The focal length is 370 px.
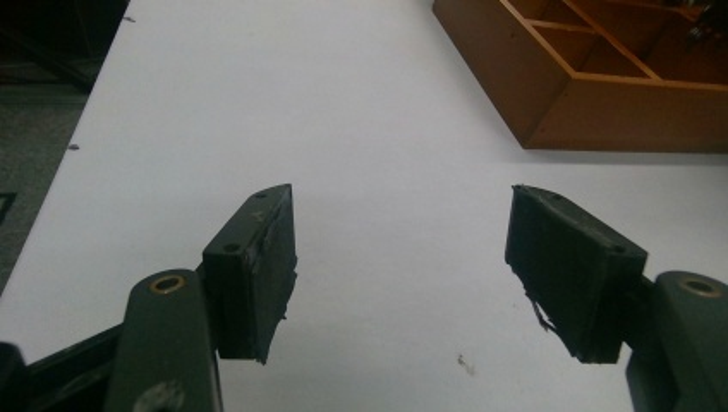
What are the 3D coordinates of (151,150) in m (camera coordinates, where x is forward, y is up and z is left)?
(0.178, 0.027, 0.102)

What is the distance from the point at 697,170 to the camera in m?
0.264

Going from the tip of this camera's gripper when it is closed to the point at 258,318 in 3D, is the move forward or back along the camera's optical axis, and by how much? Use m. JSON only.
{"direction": "back", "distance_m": 0.041}

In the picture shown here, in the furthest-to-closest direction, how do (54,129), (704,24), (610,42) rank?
(54,129) > (704,24) > (610,42)

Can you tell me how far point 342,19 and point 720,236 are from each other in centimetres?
30.3

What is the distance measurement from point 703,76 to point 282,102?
339 millimetres

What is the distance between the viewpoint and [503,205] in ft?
0.654

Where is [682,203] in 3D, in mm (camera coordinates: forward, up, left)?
(234, 2, -201)

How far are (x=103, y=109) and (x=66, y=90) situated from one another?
3.881 feet

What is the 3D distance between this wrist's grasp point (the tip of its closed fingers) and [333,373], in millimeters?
61

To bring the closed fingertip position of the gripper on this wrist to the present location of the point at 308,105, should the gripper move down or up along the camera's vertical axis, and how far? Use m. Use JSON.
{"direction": "up", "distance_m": 0.063}

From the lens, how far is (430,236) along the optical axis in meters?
0.176

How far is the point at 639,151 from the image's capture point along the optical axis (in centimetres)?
25.9

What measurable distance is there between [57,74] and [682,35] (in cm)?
132.3

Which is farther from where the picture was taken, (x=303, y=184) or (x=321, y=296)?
(x=303, y=184)

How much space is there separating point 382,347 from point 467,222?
8.0cm

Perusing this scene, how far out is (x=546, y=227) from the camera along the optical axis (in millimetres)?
84

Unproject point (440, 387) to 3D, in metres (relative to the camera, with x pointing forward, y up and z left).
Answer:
(0.131, -0.064, -0.027)

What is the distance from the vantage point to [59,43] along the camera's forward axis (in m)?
1.055

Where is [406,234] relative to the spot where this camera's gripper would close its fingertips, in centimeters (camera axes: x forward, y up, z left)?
(6.2, -1.1, -1.0)

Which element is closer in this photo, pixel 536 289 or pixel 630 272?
pixel 630 272

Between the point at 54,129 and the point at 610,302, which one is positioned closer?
the point at 610,302

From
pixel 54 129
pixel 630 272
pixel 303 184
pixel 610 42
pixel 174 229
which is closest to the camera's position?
pixel 630 272

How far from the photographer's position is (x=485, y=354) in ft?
0.468

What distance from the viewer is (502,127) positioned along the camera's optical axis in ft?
0.819

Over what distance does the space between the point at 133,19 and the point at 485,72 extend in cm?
24.9

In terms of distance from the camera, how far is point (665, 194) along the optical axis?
23.5 centimetres
